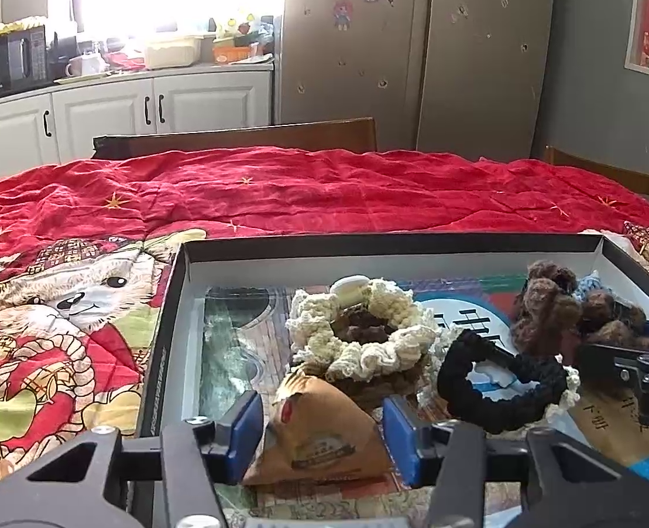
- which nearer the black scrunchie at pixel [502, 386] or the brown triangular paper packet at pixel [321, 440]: The brown triangular paper packet
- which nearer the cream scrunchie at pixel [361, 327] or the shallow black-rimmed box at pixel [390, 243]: The cream scrunchie
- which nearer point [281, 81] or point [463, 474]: Point [463, 474]
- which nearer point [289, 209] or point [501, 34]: Point [289, 209]
